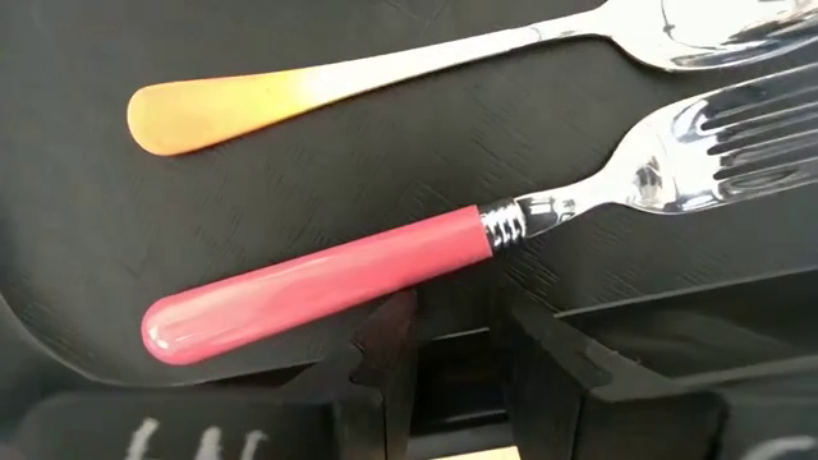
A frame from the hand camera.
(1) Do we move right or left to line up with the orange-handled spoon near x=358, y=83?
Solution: Left.
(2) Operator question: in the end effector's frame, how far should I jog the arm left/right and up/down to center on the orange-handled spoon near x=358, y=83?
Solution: 23 mm left; 55 mm up.
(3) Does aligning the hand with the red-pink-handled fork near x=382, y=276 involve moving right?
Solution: No.
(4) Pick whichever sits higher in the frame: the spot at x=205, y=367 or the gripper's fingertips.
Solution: The gripper's fingertips.
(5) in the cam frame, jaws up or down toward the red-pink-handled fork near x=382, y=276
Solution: Up.
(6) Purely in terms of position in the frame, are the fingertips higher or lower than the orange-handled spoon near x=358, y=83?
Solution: Lower.
